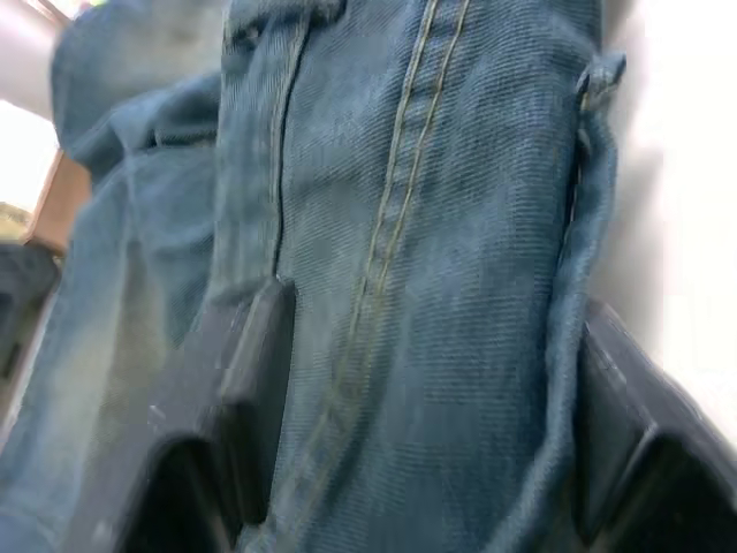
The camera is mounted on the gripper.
1. Estimate the camera's range to the spot at pixel column 66, row 439. I need it in cm. Return JSON.
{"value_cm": 19.7}
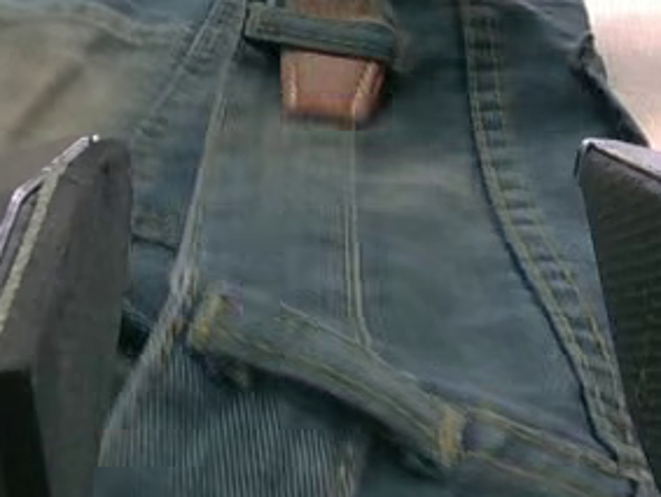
2. Estimate the camera's range to the spot at pixel column 638, row 1. I need it in cm. Return JSON.
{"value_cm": 37.2}
